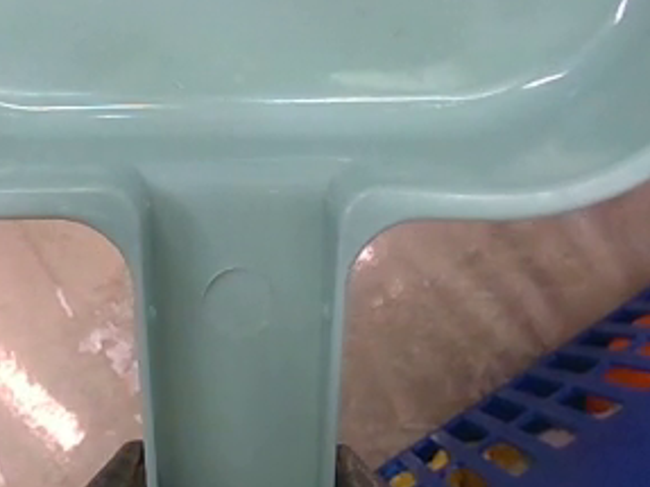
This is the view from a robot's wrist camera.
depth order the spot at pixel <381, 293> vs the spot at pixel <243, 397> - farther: The spot at pixel <381, 293>
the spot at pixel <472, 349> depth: 364 millimetres
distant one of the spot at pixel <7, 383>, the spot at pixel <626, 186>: The spot at pixel <7, 383>
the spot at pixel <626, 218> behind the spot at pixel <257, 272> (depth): 258 millimetres
